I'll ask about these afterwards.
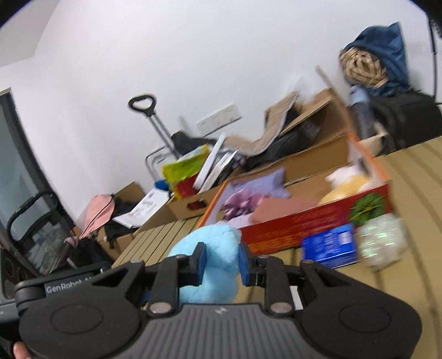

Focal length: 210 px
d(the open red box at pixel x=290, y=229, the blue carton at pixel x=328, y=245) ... 0.063m
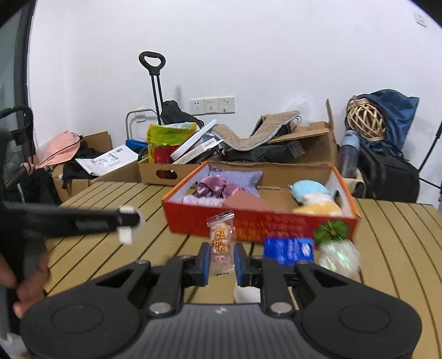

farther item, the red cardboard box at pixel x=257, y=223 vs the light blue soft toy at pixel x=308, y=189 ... The light blue soft toy
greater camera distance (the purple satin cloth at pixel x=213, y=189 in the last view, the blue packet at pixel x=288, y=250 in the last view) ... The purple satin cloth
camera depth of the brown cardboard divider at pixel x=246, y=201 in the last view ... 0.362m
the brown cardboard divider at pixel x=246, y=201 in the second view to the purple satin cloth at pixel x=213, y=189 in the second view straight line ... 0.105m
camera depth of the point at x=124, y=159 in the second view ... 0.991m
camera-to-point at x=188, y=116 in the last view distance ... 0.917m
